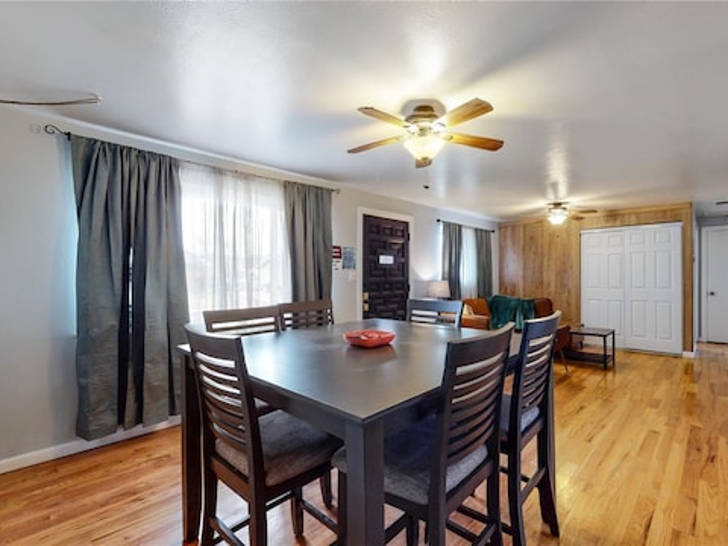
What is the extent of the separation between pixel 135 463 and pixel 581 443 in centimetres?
302

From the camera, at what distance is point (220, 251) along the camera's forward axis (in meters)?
3.45

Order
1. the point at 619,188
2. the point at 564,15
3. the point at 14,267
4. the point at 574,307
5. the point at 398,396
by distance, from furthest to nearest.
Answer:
the point at 574,307 → the point at 619,188 → the point at 14,267 → the point at 564,15 → the point at 398,396

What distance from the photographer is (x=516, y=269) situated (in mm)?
6935

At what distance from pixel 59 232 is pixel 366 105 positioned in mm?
2204

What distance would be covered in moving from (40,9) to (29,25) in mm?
160

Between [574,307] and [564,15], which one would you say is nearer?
[564,15]

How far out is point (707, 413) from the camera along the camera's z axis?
3.05 m

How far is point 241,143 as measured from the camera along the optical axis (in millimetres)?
3110

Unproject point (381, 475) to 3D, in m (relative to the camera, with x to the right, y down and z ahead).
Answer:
(0.05, 0.52, 0.99)

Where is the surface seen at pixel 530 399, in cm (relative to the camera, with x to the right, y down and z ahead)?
(69, 52, 153)

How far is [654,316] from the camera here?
5345 mm

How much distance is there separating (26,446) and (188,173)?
2146 mm

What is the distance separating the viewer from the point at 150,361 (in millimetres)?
2972

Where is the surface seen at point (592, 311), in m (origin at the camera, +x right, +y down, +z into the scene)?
(3.79, 0.64, 6.02)

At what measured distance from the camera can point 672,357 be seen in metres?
5.10

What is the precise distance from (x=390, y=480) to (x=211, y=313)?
132 cm

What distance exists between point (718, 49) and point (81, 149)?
12.1ft

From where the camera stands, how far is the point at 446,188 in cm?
459

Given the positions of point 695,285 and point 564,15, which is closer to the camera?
point 564,15

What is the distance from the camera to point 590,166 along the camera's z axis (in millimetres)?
3451

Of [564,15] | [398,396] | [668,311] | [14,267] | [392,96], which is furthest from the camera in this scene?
[668,311]

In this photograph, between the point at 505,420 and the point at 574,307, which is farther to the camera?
the point at 574,307
